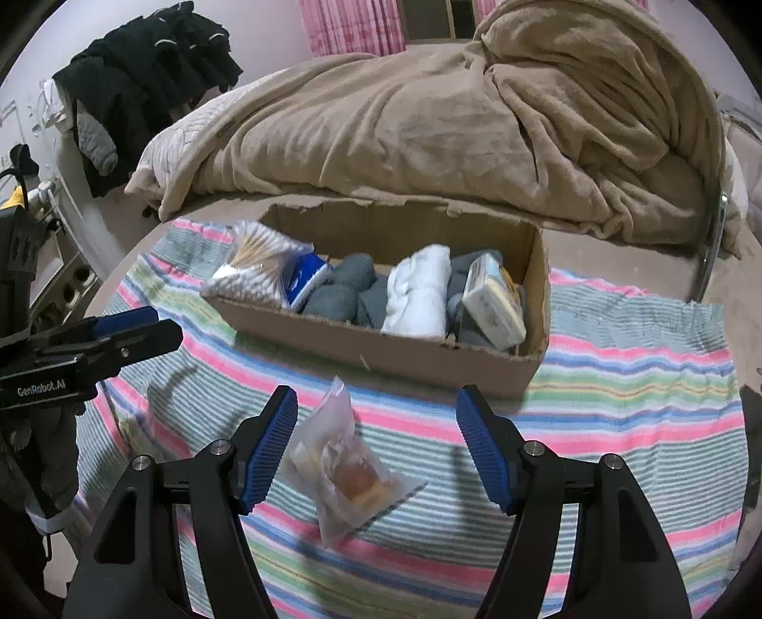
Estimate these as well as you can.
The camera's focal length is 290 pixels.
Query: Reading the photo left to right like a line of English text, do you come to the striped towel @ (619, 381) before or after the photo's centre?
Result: after
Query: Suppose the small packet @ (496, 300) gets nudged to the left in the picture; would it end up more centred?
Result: yes
